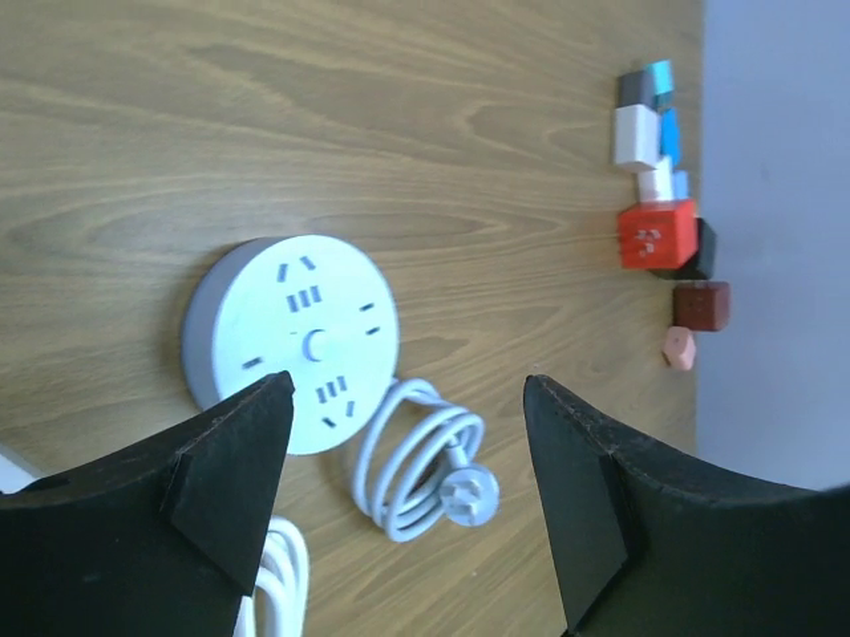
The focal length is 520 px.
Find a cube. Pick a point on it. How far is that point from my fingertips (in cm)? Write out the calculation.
Where the fingertips would meet: at (408, 382), depth ≈ 14.9 cm
Cube: at (700, 304), depth ≈ 66.0 cm
Ahead = object depth − fingertip depth = 66.0 − 14.9 = 51.1 cm
Right of the fingertips ≈ 35.3 cm
Down from the fingertips ≈ -4.4 cm
Distance = √(ahead² + right² + down²) = √(51.1² + 35.3² + (-4.4)²) = 62.3 cm
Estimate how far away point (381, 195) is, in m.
0.296
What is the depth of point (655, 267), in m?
0.531
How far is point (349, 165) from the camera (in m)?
0.278
